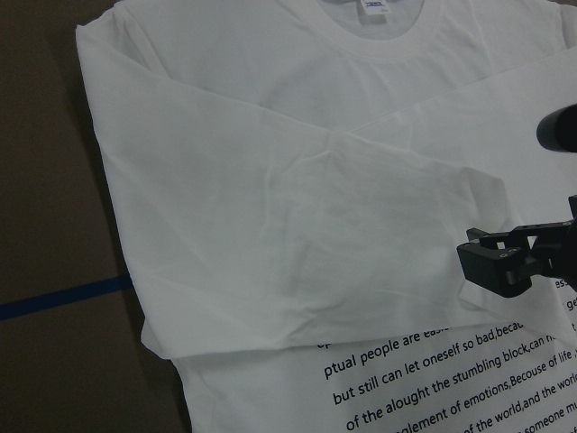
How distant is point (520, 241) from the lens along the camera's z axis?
0.311 m

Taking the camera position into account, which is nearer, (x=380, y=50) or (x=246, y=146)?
(x=246, y=146)

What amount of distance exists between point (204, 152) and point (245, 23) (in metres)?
0.129

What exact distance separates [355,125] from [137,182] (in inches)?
7.77

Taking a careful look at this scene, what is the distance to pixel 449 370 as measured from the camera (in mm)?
364

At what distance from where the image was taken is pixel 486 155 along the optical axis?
1.396 ft

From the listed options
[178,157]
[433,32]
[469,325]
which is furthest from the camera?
[433,32]

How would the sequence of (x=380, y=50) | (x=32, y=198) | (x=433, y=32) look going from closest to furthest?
(x=32, y=198), (x=380, y=50), (x=433, y=32)

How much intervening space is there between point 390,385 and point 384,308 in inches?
2.46

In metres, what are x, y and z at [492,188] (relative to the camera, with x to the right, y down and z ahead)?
(0.203, -0.030, 0.418)

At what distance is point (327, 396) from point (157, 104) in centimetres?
26.4

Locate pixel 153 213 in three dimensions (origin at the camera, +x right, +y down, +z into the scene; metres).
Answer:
(-0.101, -0.004, 0.313)

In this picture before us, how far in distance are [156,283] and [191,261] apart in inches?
1.16

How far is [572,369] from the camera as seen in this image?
1.337ft

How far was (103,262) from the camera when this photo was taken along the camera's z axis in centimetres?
29.6

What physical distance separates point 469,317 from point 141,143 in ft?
1.042

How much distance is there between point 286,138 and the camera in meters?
0.360

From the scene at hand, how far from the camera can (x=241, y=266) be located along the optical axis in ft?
1.061

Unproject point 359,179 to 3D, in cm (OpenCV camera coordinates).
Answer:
(6.3, -3.5, 37.4)

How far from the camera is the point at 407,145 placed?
398mm

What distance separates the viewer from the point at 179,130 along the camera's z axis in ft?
1.087

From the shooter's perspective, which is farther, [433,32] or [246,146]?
[433,32]

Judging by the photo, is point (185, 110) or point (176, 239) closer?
point (176, 239)
